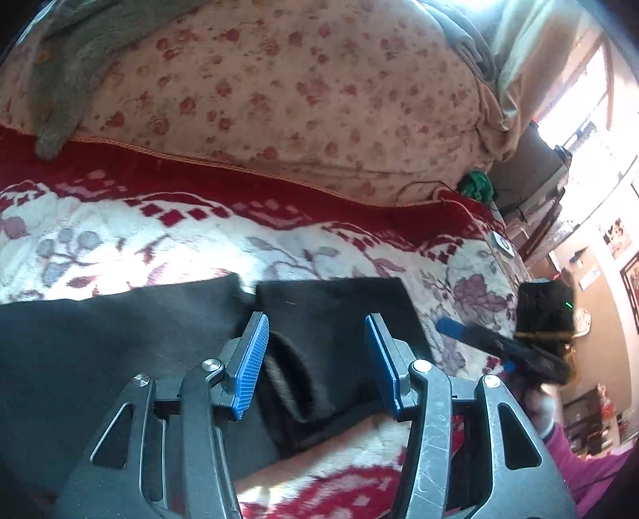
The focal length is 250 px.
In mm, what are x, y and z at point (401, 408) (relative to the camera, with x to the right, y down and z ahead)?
(27, 47, 65)

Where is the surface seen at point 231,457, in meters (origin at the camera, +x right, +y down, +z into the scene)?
(-0.053, 0.123, 0.110)

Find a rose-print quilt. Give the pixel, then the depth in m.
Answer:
(279,88), 0.329 m

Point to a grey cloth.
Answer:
(60, 88)

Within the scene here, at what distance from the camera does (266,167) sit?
377mm

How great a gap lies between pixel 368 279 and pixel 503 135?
791 mm

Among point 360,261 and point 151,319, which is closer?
point 151,319

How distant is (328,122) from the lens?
39.4 centimetres

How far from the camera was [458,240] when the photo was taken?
0.520 metres

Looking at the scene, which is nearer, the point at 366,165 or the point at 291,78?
the point at 291,78

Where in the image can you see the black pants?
(119, 339)

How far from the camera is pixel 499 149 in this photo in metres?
0.601

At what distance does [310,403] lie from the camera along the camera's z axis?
0.486ft

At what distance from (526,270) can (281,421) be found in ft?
2.908

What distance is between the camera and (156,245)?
0.665 feet

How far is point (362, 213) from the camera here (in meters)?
0.490

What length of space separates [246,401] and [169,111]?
0.377 meters

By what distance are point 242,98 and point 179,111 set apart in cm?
10.0

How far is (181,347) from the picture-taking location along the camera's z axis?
14.0 cm

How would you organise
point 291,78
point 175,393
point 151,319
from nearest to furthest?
point 175,393 < point 151,319 < point 291,78
